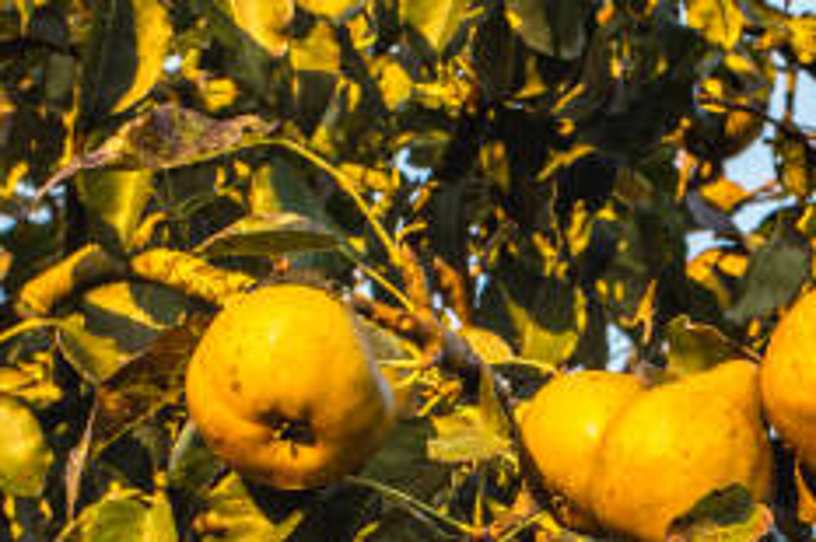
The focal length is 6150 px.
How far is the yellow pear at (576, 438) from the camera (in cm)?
208.7
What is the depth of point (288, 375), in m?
2.074
